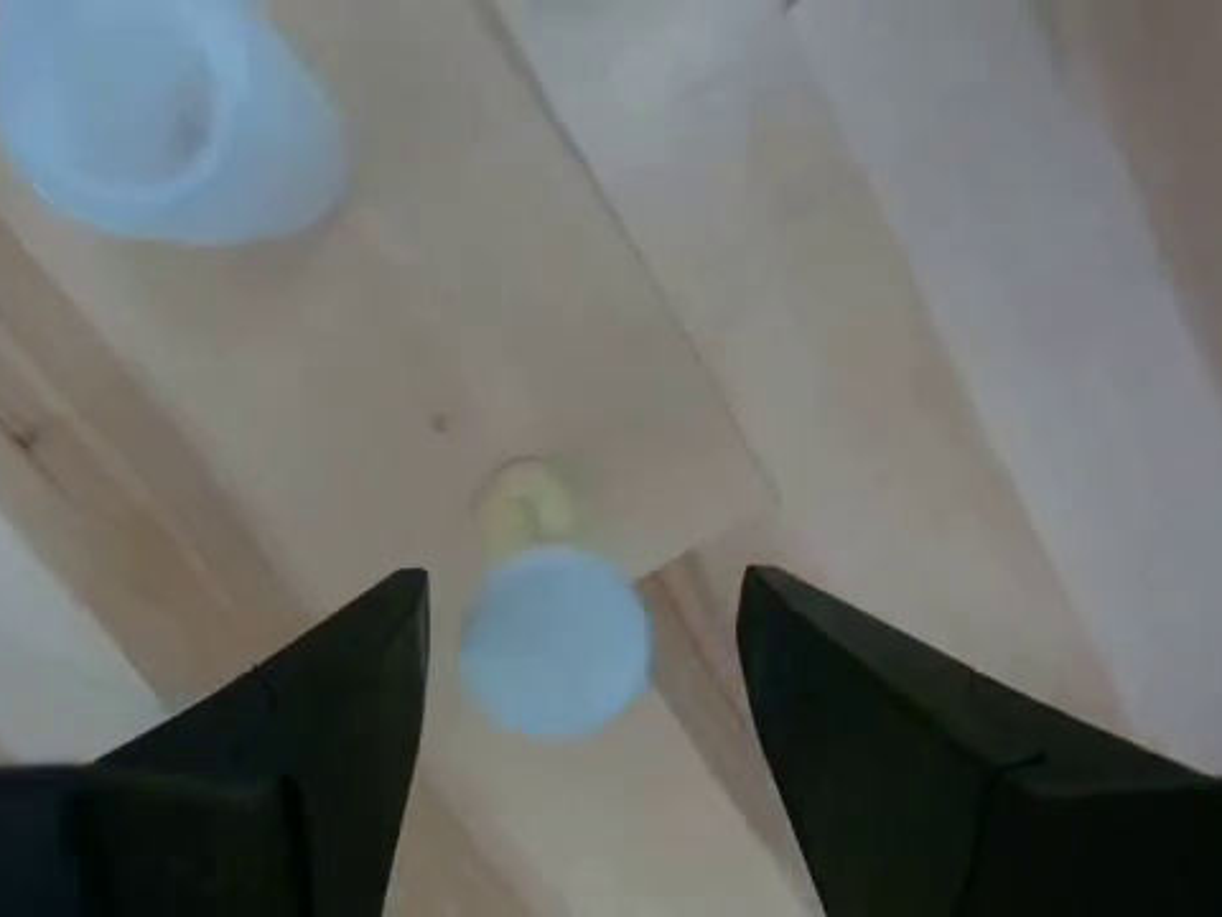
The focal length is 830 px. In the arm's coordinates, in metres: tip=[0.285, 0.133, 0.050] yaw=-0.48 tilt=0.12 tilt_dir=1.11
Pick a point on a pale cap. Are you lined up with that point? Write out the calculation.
Pale cap: at (553, 638)
Spot straight below the gripper: (588, 610)
Error right in the image ≈ -0.004 m
Error up in the image ≈ -0.005 m
Image right, in the arm's axes = (cos(yaw), sin(yaw)) = (cos(-0.48), sin(-0.48)) = (0.887, -0.462)
Image up, in the arm's axes = (-sin(yaw), cos(yaw)) = (0.462, 0.887)
Move = error right · image right + error up · image up = -0.004 · (0.887, -0.462) + (-0.005) · (0.462, 0.887) = (-0.006, -0.003) m
New position = tip + move = (0.285, 0.133) + (-0.006, -0.003) = (0.279, 0.130) m
Length of the move = √((-0.006)² + (-0.003)²) = 0.007 m
Lined up (within 0.02 m)? 0.007 < 0.02, so yes
